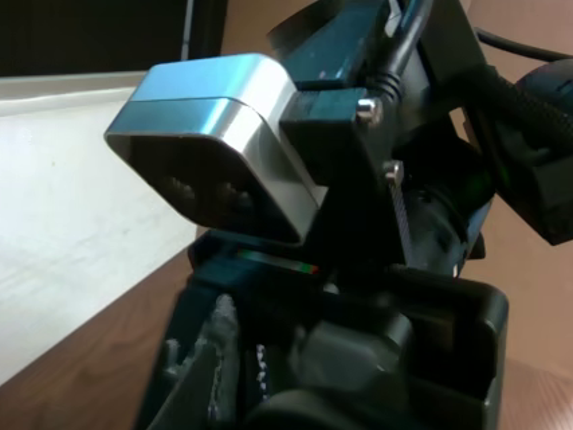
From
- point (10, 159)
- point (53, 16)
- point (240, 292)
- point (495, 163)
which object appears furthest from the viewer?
point (53, 16)

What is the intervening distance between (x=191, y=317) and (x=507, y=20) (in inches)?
29.69

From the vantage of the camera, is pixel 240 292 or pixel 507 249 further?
pixel 507 249

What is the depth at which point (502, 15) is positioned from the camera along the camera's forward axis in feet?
2.29

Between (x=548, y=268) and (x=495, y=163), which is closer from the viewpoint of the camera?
(x=495, y=163)

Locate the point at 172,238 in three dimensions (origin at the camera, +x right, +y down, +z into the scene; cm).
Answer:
(-23.9, 4.9, 89.0)

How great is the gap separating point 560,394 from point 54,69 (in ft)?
3.23

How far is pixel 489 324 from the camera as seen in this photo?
0.11 metres

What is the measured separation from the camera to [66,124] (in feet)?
1.69

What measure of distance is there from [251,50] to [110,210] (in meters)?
0.40

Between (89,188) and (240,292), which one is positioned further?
(89,188)

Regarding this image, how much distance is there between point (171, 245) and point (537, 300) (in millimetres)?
699

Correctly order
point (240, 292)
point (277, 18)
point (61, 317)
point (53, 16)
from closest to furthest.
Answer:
point (240, 292), point (53, 16), point (61, 317), point (277, 18)

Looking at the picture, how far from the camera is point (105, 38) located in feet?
2.06

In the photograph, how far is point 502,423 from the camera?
71.4cm

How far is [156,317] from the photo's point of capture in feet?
2.40

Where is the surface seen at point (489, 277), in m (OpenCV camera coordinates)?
(0.369, 0.115, 0.842)

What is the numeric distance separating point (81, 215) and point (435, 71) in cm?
55.0

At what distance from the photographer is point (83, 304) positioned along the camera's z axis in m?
0.66

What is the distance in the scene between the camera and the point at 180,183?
4.10 inches

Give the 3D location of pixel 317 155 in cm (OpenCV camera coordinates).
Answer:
(0.7, -1.3, 9.8)

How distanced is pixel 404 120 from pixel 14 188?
18.28 inches

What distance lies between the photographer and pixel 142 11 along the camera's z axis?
0.69m
